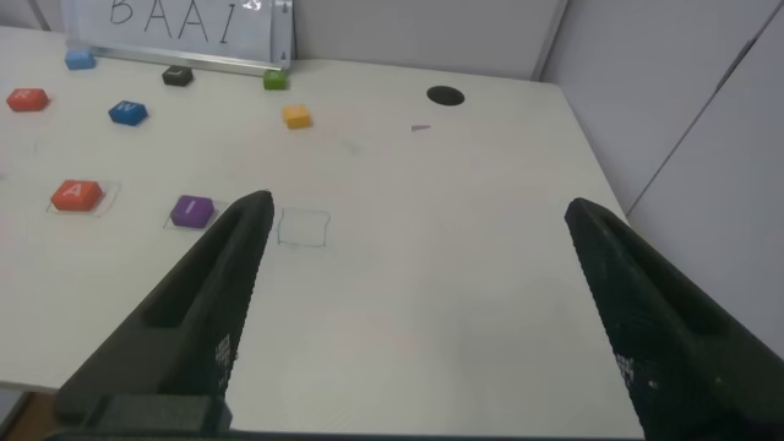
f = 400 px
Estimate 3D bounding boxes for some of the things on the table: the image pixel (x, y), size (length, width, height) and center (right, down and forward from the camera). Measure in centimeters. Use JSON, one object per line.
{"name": "purple letter block", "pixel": [190, 211], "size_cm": [3.6, 2.8, 1.5], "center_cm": [-19.8, -0.7, 39.4]}

